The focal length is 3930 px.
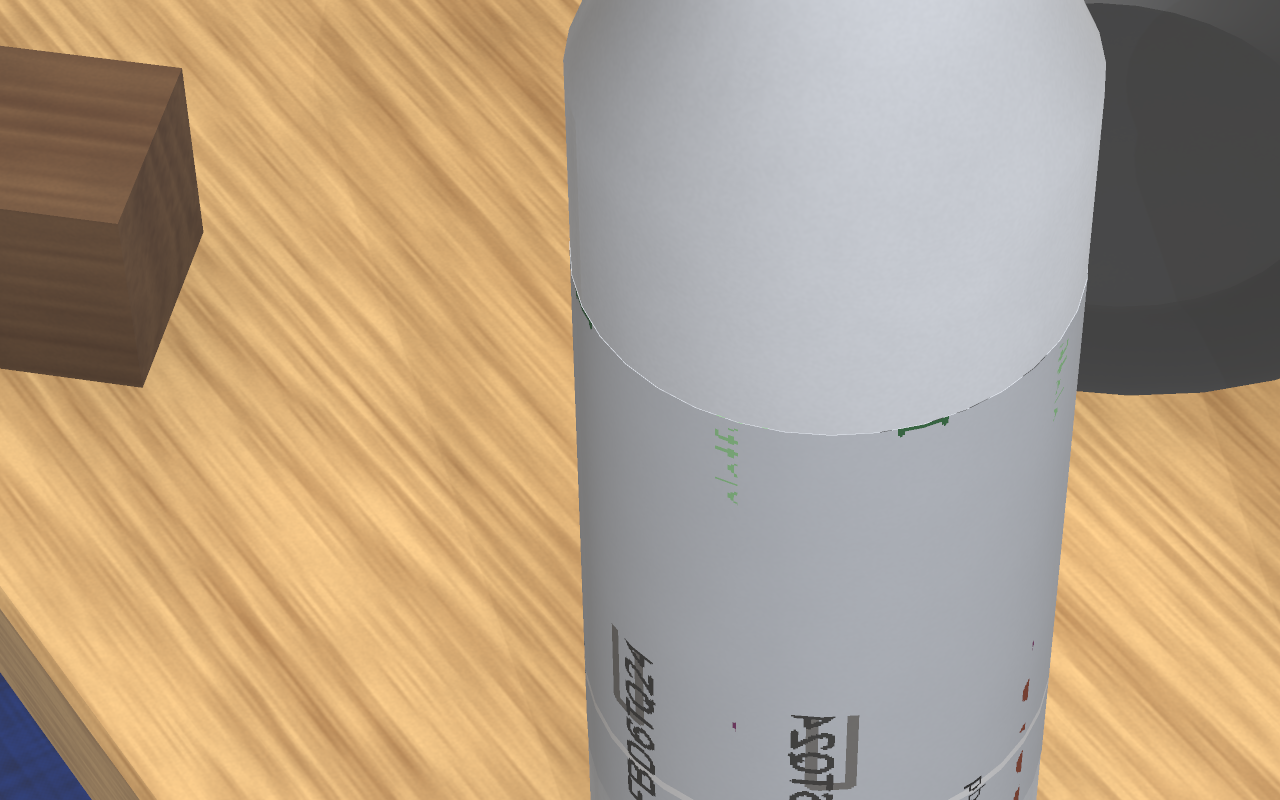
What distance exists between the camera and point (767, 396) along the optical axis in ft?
1.79

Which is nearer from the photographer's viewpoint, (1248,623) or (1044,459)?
(1044,459)

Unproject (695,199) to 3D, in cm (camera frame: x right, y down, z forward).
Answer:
(0.7, -2.7, 52.8)

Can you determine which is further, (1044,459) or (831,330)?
(1044,459)

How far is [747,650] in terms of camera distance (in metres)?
0.59

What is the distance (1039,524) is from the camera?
590 mm

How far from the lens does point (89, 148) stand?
749mm

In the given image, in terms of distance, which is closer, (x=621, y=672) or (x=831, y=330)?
(x=831, y=330)

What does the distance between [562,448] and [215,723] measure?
9.1 cm

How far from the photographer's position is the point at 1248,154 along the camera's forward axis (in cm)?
80.3

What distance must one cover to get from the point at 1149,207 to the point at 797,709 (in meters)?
0.23

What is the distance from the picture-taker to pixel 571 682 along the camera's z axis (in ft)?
2.34

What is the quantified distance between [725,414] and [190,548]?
0.21 metres

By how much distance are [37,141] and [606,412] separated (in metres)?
0.21

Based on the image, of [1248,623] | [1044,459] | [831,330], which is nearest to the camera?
[831,330]

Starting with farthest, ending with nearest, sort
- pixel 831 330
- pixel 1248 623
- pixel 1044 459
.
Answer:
pixel 1248 623 → pixel 1044 459 → pixel 831 330

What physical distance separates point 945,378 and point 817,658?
5.9 cm

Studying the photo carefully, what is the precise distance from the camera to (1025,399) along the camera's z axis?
56.3cm

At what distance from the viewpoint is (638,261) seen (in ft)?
1.78

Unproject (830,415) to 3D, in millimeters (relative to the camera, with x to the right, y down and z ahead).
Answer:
(27, 2, 548)

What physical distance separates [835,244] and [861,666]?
8.8 centimetres

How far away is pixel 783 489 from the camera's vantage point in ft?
1.84

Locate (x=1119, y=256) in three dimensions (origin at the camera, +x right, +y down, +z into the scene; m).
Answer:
(0.095, -0.029, 0.783)
